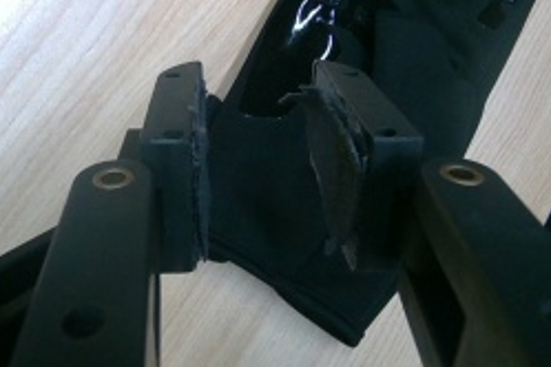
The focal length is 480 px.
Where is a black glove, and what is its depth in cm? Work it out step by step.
Position in the image: (406, 1)
Edge pixels: (266, 25), (474, 129)
Size in the image = sqrt((474 - 266)**2 + (129 - 25)**2) = 233 px
Actual size ~ 9.3 cm
Distance from the camera = focal length * actual size / size in the image = 480 * 9.3 / 233 = 19.2 cm
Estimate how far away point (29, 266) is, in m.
0.071
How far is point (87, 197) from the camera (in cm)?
7.2
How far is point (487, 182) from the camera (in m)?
0.075
